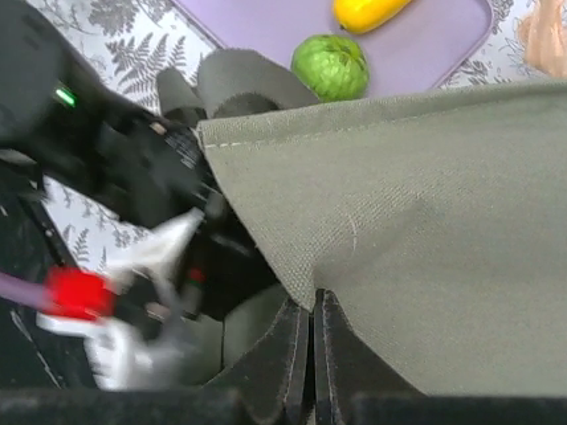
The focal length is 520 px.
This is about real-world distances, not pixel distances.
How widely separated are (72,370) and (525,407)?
0.569 metres

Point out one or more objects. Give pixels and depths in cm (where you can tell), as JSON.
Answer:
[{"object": "olive-green tote", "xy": [490, 219]}, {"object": "green fruit", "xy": [330, 65], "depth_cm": 46.5}]

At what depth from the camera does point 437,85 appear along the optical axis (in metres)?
0.514

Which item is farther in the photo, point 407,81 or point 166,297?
point 407,81

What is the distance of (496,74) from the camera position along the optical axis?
512 mm

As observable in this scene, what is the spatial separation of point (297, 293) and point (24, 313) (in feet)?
1.656

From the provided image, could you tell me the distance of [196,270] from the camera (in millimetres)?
240

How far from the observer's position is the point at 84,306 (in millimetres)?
188

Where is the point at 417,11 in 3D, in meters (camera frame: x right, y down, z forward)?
(0.138, -0.206, 0.533)

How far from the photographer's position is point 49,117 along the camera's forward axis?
0.195 meters

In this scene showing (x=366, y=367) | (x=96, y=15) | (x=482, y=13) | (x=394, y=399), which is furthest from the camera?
(x=96, y=15)

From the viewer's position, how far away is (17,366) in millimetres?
541

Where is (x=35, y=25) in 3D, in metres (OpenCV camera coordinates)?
(-0.090, -0.068, 0.198)

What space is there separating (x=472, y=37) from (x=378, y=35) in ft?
0.311

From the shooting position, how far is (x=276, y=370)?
8.8 centimetres

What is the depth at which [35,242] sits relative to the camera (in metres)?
0.563

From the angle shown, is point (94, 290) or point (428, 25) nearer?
point (94, 290)

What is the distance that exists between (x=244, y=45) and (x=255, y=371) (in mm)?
516
